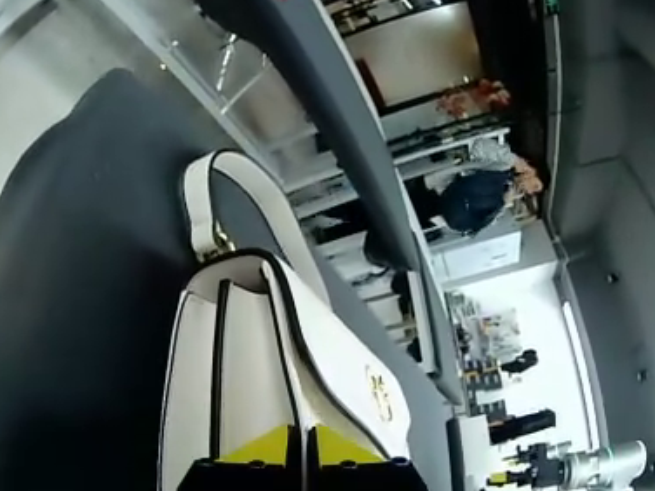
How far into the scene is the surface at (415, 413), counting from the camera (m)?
0.619
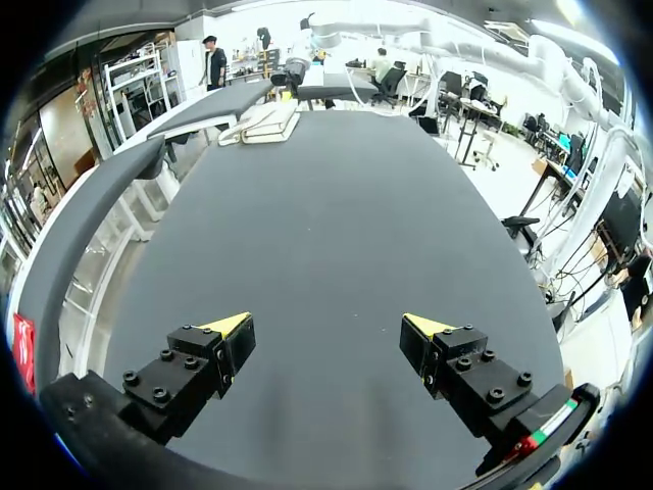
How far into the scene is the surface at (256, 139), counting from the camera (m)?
0.556
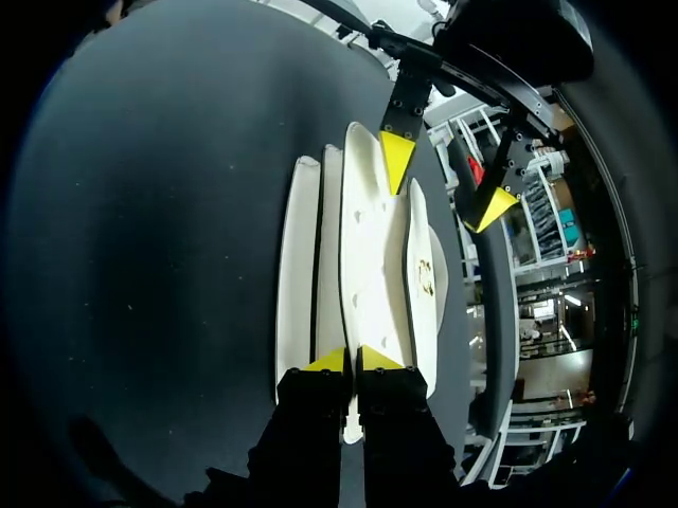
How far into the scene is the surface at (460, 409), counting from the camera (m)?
0.331
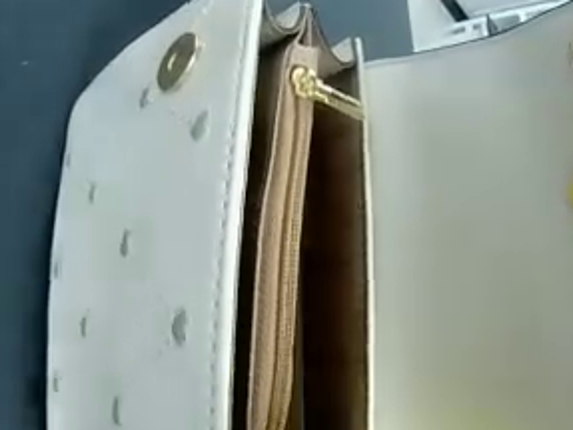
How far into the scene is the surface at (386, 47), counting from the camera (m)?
0.456
